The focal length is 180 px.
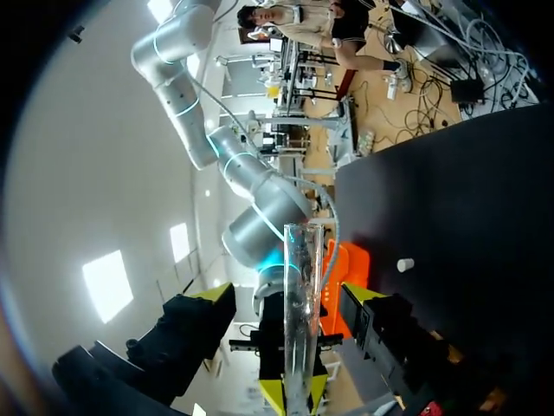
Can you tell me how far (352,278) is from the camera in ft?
1.30

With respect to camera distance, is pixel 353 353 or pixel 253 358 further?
pixel 253 358

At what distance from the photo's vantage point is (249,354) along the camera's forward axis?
4.31m

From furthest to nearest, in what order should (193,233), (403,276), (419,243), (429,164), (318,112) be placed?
1. (193,233)
2. (318,112)
3. (403,276)
4. (419,243)
5. (429,164)

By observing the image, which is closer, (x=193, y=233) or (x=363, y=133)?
(x=363, y=133)

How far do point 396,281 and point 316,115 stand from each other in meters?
3.83

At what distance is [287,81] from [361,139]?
1.50 m

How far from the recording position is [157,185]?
2180mm

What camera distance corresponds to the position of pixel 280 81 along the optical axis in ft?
10.83

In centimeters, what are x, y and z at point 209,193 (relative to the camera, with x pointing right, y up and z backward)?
(-196.8, 59.5, -436.5)

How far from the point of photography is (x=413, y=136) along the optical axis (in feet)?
3.24

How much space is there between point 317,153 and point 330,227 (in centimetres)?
162.5

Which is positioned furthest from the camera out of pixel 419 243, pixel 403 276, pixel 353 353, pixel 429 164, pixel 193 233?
pixel 193 233

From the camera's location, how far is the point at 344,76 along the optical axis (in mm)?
1662

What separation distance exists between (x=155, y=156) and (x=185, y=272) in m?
2.11

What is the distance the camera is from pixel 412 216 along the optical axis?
0.27 metres

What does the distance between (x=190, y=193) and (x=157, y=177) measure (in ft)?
4.01

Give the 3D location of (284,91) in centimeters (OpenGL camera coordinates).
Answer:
(-5.2, 298.4, -363.6)

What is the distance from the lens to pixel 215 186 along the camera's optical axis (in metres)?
4.96

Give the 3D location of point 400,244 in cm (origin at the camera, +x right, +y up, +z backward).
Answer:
(21.7, -5.3, -30.1)

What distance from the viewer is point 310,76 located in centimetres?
325.3

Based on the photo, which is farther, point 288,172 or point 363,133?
point 288,172

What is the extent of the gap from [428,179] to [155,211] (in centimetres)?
282.0
